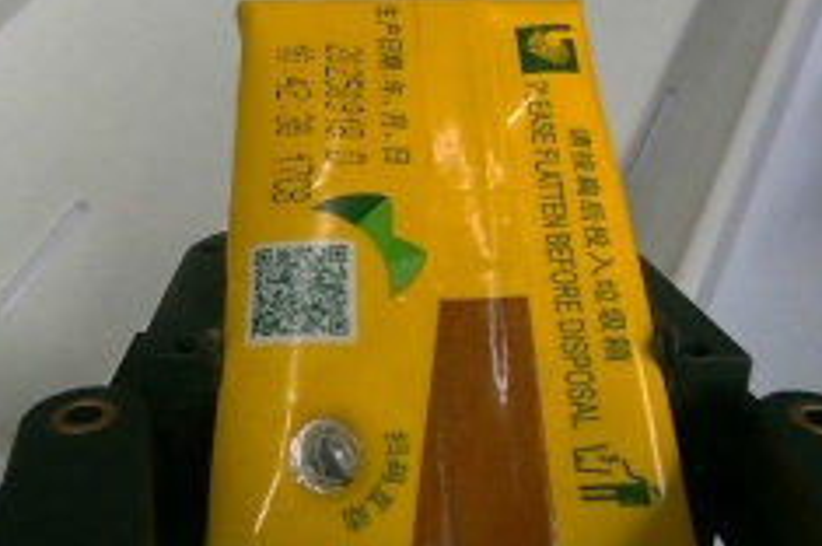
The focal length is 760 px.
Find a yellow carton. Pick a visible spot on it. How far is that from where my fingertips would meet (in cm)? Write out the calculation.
Where the fingertips would meet: at (404, 292), depth ≈ 11.4 cm
Yellow carton: at (445, 470), depth ≈ 6.7 cm
Forward = object depth - fingertip depth = 6.7 - 11.4 = -4.7 cm
Right of the fingertips ≈ 0.0 cm
Down from the fingertips ≈ 1.3 cm
Total distance = √(forward² + right² + down²) = √((-4.7)² + 0.0² + 1.3²) = 4.9 cm
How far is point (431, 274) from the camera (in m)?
0.075
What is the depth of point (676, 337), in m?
0.076
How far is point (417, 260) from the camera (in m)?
0.076
